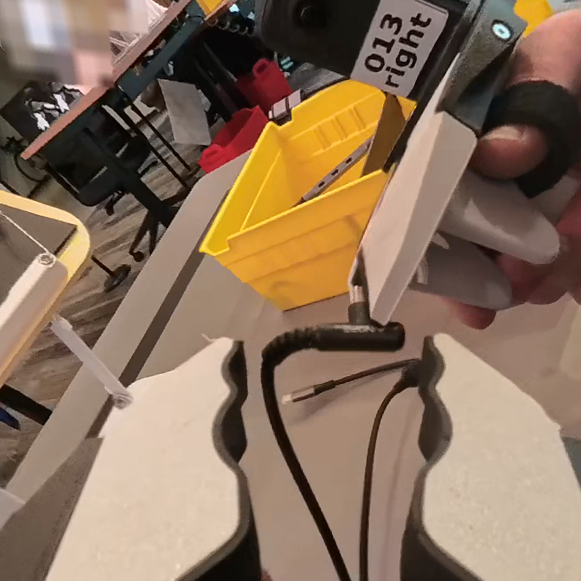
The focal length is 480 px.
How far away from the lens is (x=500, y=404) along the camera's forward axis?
92 mm

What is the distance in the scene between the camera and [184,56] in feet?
11.275

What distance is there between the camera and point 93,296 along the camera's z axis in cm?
360.6

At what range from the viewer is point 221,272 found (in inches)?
26.06

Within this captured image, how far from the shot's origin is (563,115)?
0.511ft

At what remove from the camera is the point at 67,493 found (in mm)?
78

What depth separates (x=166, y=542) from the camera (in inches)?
2.62

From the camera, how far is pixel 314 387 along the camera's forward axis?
1.202ft
